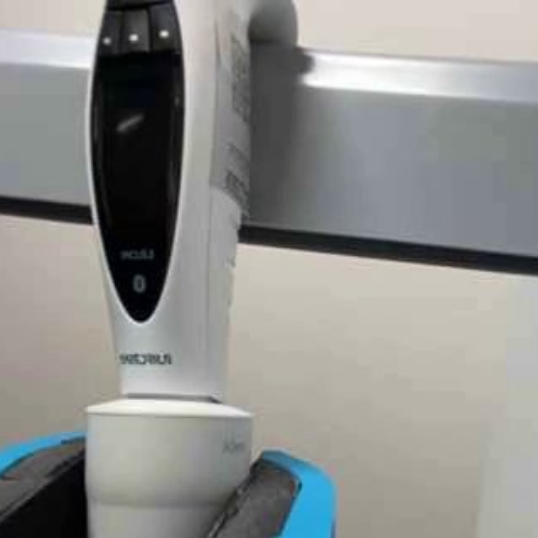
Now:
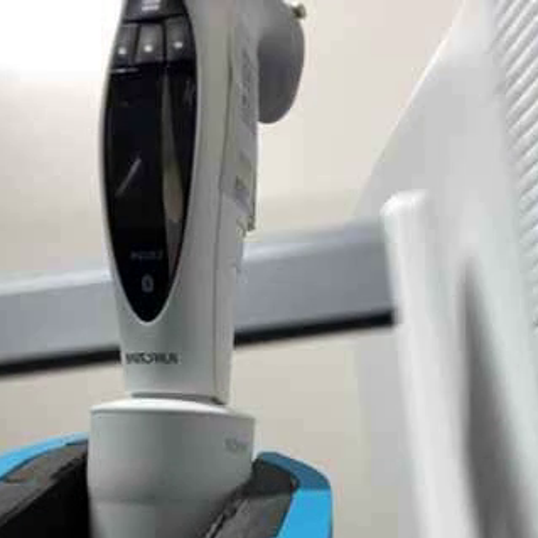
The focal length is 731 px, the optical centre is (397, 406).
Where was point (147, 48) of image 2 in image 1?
moved
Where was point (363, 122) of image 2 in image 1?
out of view
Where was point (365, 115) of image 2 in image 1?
out of view
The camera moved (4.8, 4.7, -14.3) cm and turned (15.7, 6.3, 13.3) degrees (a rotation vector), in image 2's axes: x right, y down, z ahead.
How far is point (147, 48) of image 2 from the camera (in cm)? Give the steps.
Same point in image 1: it moved, so can't triangulate
Estimated depth ~ 11.1 cm
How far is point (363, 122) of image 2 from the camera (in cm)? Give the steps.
Same point in image 1: out of view, so can't triangulate
Estimated depth ~ 101.8 cm
